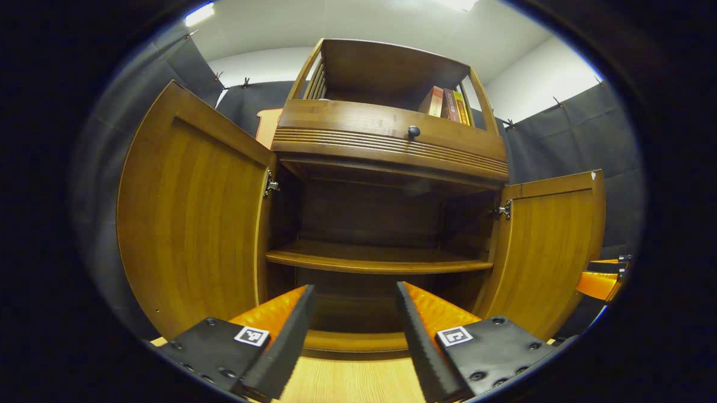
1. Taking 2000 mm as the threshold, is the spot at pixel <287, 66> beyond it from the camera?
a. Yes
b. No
b. No
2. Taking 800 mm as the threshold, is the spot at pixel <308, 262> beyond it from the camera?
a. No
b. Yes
a. No
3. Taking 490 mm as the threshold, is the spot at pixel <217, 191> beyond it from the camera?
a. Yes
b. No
b. No
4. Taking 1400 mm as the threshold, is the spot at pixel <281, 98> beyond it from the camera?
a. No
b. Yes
a. No
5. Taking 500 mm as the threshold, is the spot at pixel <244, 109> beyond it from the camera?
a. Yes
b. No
a. Yes
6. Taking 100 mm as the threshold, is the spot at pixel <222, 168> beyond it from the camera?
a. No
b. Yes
b. Yes
